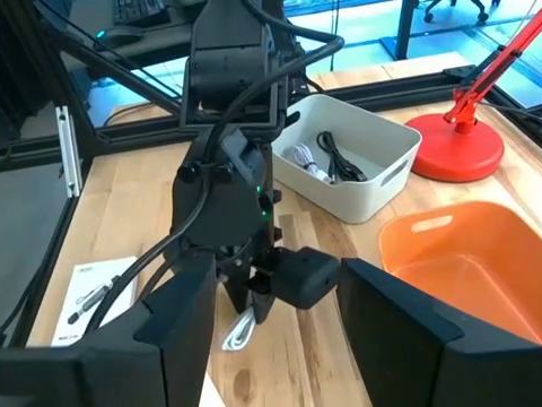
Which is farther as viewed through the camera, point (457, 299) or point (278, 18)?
point (457, 299)

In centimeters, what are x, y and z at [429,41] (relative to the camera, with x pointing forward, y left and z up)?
(301.2, -126.4, 129.9)

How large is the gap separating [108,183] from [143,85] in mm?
175

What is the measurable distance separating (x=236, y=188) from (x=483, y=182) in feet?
1.428

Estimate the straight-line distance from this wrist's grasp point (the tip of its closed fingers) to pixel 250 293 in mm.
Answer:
272

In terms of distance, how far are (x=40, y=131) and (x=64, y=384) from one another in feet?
9.415

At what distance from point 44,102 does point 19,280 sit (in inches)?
65.56

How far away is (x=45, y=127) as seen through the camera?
2.430m

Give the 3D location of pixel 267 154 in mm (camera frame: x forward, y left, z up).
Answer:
(298, 4, 40)

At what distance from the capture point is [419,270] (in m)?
0.431

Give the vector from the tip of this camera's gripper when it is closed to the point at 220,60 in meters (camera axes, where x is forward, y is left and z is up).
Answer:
(0.163, 0.041, 0.126)

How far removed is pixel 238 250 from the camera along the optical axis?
30.1 centimetres

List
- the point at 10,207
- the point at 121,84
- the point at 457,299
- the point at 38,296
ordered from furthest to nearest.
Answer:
the point at 10,207 → the point at 121,84 → the point at 38,296 → the point at 457,299

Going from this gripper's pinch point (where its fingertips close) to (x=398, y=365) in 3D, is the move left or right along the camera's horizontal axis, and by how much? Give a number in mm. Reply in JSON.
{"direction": "right", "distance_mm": 21}

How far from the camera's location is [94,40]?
0.573 metres

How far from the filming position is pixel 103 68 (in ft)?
1.841

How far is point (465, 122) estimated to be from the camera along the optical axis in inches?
21.89

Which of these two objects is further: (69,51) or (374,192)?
(69,51)

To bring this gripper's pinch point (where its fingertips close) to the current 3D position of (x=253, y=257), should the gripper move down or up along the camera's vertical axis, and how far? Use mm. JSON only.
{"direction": "down", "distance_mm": 28}

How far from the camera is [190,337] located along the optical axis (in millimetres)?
73

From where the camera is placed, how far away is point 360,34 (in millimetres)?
3078

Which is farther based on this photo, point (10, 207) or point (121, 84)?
point (10, 207)

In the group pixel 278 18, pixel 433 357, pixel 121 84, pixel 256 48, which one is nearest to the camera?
pixel 433 357

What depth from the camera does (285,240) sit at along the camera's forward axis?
48.7cm

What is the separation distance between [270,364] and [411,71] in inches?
25.55

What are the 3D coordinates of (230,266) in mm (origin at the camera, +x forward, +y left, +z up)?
(310, 34, -53)

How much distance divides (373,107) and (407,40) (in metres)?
2.468
